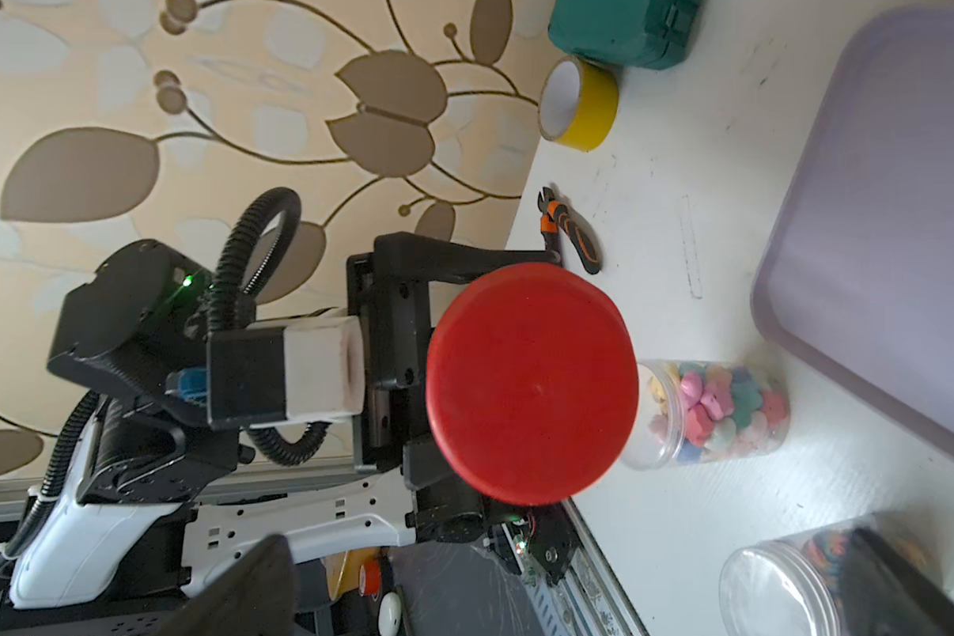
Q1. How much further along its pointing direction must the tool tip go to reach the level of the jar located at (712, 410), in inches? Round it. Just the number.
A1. 8

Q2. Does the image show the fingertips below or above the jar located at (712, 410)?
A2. Below

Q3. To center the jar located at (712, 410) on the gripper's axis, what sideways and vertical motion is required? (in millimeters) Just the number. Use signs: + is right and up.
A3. 97, -138

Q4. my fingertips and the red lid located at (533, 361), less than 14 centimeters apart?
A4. Yes

